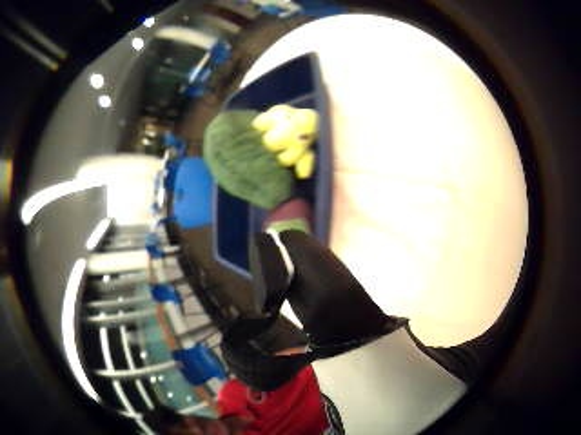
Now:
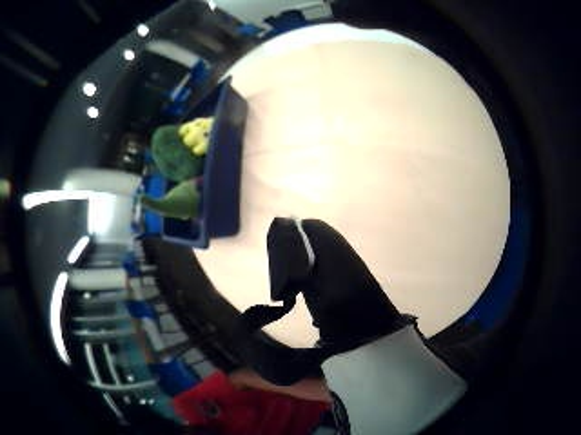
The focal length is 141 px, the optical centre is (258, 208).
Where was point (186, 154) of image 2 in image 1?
[272, 167]
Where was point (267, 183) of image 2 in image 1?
[371, 215]
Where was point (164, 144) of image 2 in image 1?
[231, 148]
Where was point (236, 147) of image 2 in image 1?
[330, 158]
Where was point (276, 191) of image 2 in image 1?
[382, 226]
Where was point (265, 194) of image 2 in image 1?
[367, 228]
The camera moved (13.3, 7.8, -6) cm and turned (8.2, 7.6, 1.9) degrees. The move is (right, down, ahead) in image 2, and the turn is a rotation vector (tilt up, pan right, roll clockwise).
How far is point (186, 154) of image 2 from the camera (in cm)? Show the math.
Same point in image 1: (272, 167)
Lens distortion: too large to triangulate
Depth by eye ≈ 25.2 cm
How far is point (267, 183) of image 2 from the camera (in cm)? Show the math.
Same point in image 1: (371, 215)
Lens distortion: too large to triangulate
Depth by eye ≈ 25.9 cm
